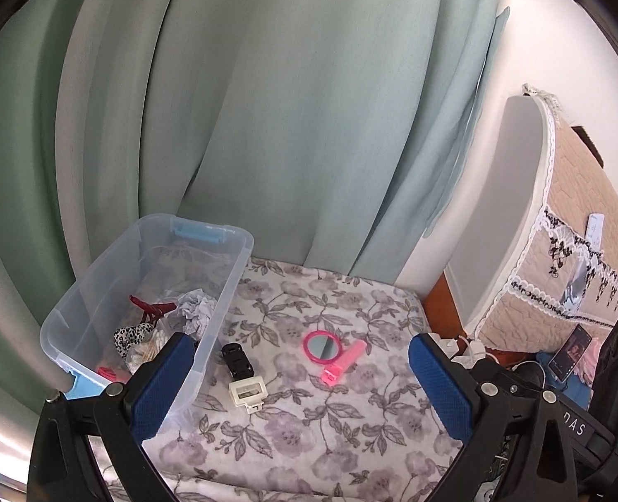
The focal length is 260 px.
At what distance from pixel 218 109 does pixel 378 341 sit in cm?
52.6

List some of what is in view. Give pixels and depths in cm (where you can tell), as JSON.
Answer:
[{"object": "round pink mirror", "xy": [323, 347]}, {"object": "black-and-white scrunchie", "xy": [132, 335], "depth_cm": 29.9}, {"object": "floral blanket", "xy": [301, 429], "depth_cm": 30.1}, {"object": "clear plastic bin", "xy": [79, 304]}, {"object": "cream clip", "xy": [248, 393], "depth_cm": 31.1}, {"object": "pink hair roller", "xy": [343, 366], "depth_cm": 38.2}]

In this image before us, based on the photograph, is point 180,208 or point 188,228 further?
point 180,208

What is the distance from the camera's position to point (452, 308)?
473 mm

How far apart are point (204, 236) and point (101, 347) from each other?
0.254 m

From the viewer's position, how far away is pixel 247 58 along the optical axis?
0.304 metres

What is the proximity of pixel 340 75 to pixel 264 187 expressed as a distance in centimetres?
24.7

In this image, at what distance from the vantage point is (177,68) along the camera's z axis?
0.977 ft

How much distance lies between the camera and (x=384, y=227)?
50.8 centimetres

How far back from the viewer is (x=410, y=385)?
393 millimetres

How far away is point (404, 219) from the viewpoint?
0.493 m

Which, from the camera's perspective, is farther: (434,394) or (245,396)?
(245,396)

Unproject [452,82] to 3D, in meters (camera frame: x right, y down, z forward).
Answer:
(0.247, -0.290, 0.312)

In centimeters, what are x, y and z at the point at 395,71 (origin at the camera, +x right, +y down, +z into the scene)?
(13.8, -28.4, 31.1)

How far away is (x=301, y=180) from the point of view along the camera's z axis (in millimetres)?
459

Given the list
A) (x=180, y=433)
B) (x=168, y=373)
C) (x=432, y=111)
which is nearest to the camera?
(x=168, y=373)

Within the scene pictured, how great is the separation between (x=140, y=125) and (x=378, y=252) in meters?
0.537

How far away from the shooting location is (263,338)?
425 mm
